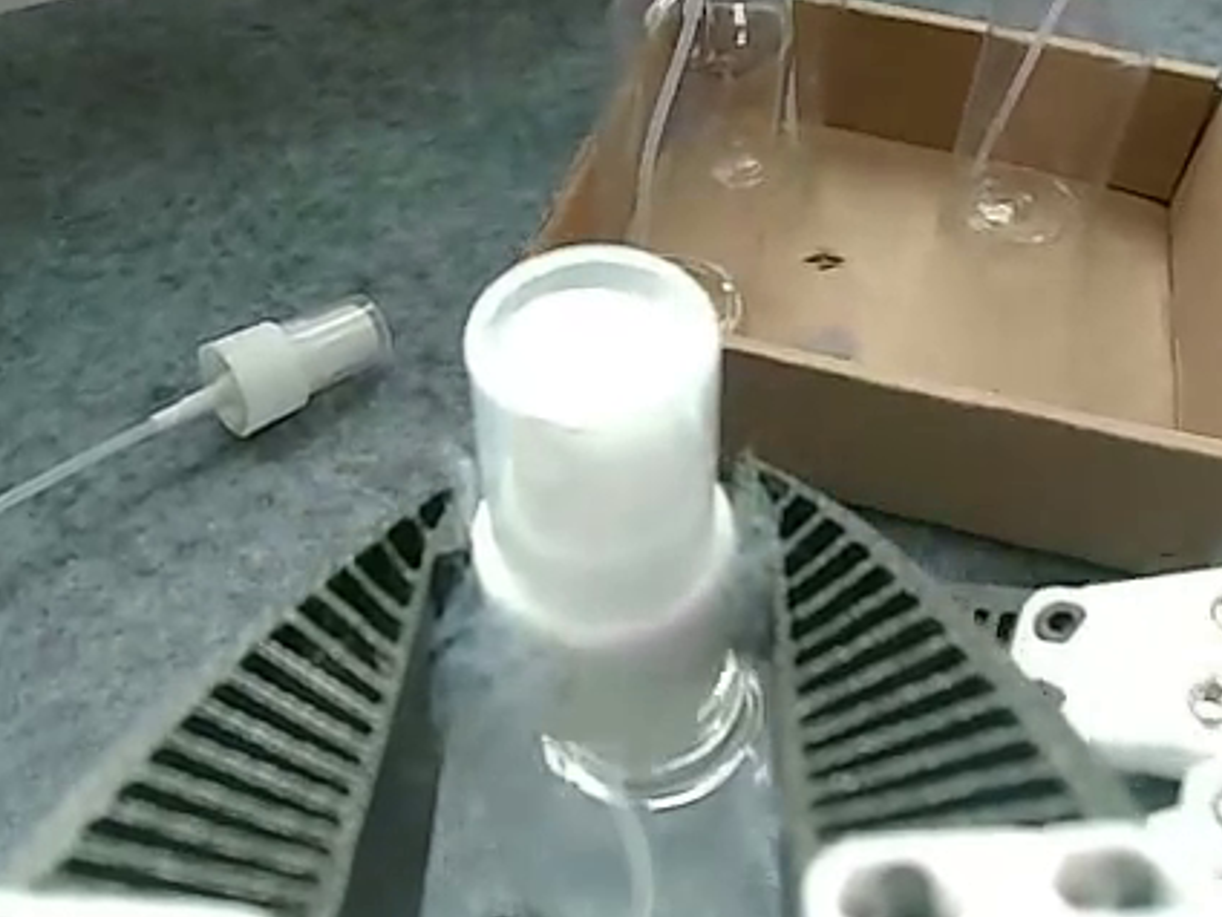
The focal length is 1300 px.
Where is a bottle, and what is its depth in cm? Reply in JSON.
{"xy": [693, 145], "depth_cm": 30.1}
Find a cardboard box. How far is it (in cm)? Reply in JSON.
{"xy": [969, 353], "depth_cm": 33.2}
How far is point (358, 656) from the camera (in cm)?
10.6
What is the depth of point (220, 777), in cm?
9.1
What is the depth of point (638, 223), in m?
0.328
